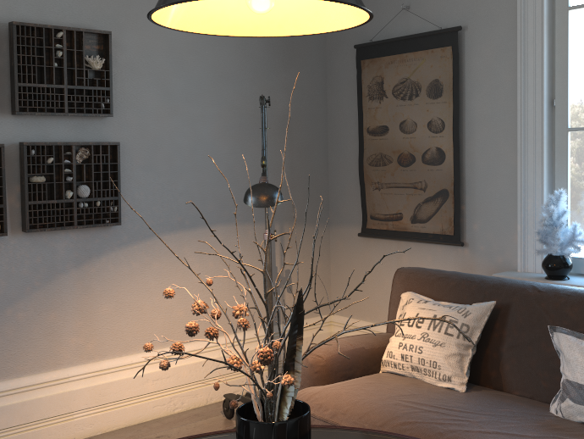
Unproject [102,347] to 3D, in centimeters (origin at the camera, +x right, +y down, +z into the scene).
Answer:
(-95, 64, 385)

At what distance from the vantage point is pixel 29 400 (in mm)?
3590

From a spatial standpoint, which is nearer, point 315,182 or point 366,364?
point 366,364

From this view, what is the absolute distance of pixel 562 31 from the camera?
11.2 feet

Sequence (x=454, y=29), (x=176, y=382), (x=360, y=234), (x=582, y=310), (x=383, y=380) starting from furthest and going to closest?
(x=360, y=234) → (x=176, y=382) → (x=454, y=29) → (x=383, y=380) → (x=582, y=310)

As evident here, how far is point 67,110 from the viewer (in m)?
3.61

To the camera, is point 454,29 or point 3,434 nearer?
point 3,434

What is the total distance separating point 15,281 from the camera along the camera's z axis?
3.56 metres

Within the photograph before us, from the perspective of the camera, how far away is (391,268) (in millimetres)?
4350

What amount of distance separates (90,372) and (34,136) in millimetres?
1182

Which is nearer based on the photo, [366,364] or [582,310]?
[582,310]

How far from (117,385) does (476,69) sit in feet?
7.97

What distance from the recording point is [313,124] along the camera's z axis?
4.63 m

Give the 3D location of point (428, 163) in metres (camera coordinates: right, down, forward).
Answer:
(0.74, -0.30, 4.02)

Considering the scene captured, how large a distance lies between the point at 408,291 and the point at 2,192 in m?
1.88

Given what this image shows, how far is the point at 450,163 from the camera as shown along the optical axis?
3.91m

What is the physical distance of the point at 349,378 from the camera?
10.4 feet

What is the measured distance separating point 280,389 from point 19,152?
7.57ft

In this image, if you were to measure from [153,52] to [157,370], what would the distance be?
1.66m

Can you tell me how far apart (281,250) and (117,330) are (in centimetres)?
111

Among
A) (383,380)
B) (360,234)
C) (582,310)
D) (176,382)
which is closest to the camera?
(582,310)

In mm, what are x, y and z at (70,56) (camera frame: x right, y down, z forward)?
(-1053, -778, 3645)

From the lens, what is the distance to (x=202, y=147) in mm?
4148
